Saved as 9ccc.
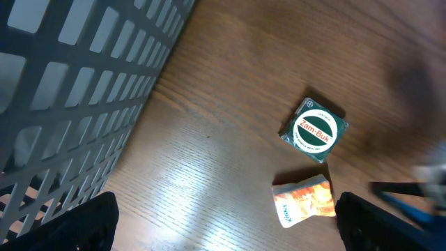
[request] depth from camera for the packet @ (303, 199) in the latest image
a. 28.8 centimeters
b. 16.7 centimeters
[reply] a.
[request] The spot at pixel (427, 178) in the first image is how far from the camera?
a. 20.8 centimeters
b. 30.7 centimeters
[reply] b.
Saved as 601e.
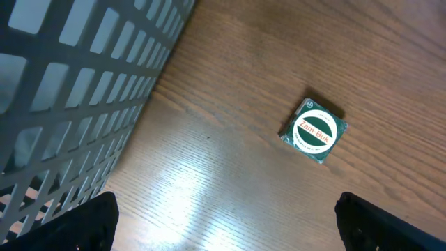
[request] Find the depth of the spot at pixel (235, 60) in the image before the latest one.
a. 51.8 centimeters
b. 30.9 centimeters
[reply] b.
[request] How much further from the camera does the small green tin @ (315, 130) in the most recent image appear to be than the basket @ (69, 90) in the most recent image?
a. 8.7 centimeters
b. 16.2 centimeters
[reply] b.
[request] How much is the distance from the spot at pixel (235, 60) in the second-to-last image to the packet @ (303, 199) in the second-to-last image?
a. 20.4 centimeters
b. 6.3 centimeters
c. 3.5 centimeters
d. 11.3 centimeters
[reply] a.
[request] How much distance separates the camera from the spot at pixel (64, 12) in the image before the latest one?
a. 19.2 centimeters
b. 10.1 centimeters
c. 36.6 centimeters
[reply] b.
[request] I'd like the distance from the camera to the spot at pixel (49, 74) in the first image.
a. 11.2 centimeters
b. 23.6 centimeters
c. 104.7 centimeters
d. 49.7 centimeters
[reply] a.
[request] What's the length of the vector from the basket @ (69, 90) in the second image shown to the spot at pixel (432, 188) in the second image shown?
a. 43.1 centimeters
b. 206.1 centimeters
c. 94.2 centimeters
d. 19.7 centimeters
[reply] a.
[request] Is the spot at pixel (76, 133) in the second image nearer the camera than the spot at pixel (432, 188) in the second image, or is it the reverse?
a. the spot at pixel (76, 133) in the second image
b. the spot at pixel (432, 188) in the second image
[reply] a.
